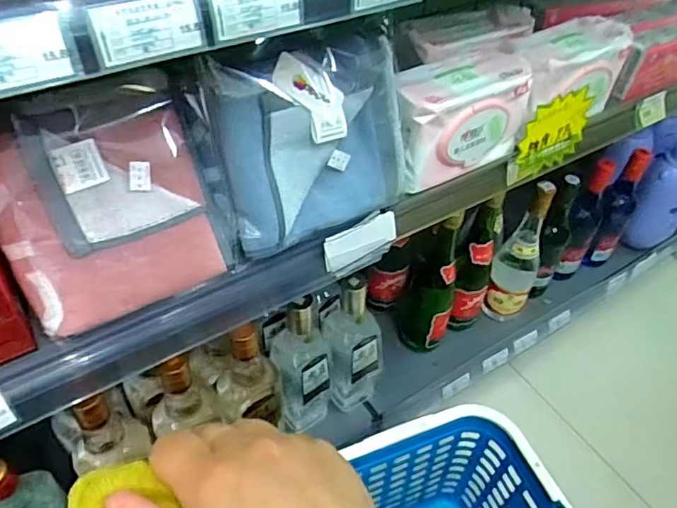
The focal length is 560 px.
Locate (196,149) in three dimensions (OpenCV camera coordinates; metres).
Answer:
(-0.128, -0.094, 0.503)

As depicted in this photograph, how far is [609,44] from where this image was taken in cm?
69.2

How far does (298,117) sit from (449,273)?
1.382ft

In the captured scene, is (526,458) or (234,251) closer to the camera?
(234,251)

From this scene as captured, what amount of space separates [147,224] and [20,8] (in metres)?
0.21

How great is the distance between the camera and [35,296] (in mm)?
443

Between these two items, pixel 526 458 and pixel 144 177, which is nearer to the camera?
pixel 144 177

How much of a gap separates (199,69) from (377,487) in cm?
58.5

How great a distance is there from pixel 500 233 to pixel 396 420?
1.214 ft

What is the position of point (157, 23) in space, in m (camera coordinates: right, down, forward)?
(-0.103, -0.132, 0.321)

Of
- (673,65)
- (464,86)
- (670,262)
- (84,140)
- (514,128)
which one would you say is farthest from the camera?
(670,262)

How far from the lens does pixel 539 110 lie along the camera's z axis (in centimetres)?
66.6

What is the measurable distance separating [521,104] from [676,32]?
365mm

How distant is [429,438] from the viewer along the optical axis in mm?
752

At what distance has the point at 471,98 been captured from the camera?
1.894ft

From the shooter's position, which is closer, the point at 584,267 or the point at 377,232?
the point at 377,232

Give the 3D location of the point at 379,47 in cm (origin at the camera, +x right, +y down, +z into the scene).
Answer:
(3.8, -18.8, 51.3)

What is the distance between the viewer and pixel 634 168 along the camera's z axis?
1.02 m

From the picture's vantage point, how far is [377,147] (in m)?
0.55

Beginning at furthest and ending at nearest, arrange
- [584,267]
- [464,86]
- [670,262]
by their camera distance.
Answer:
1. [670,262]
2. [584,267]
3. [464,86]

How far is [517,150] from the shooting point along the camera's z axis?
0.69 m

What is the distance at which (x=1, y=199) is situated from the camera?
16.63 inches

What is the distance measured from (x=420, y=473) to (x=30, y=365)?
0.55 m
